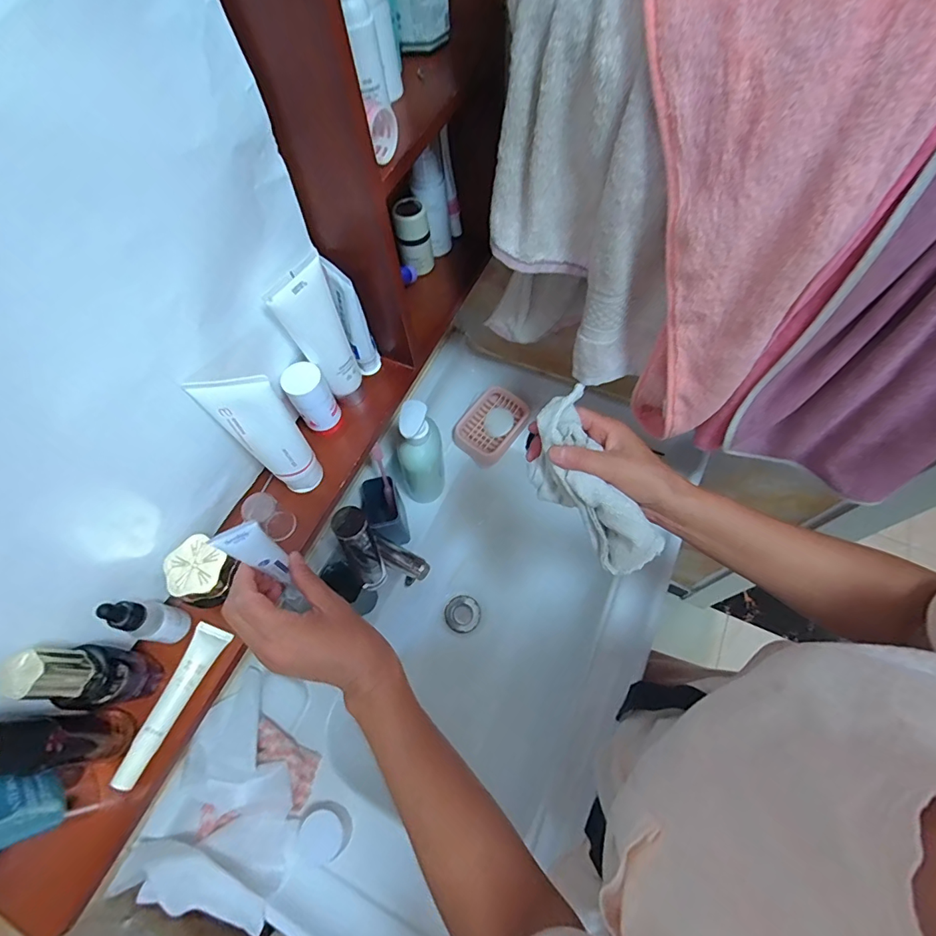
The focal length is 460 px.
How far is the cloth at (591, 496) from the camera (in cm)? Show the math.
Opposite edges: (544, 406), (635, 572)
Physical size ≈ 17.3 cm
Apparent size = √((635 − 544)² + (572 − 406)²) = 189 px
Distance = focal length × physical size / apparent size = 460 × 17.3 / 189 = 42.1 cm
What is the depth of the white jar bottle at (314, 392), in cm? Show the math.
Opposite edges: (290, 365), (333, 428)
Physical size ≈ 7.4 cm
Apparent size = √((333 − 290)² + (428 − 365)²) = 76 px
Distance = focal length × physical size / apparent size = 460 × 7.4 / 76 = 44.8 cm
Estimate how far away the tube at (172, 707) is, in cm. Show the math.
Opposite edges: (217, 628), (111, 788)
Physical size ≈ 15.2 cm
Apparent size = √((217 − 111)² + (788 − 628)²) = 192 px
Distance = focal length × physical size / apparent size = 460 × 15.2 / 192 = 36.4 cm
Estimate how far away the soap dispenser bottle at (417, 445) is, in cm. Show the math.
Opposite edges: (415, 399), (424, 503)
Physical size ≈ 15.2 cm
Apparent size = √((424 − 415)² + (503 − 399)²) = 104 px
Distance = focal length × physical size / apparent size = 460 × 15.2 / 104 = 67.2 cm
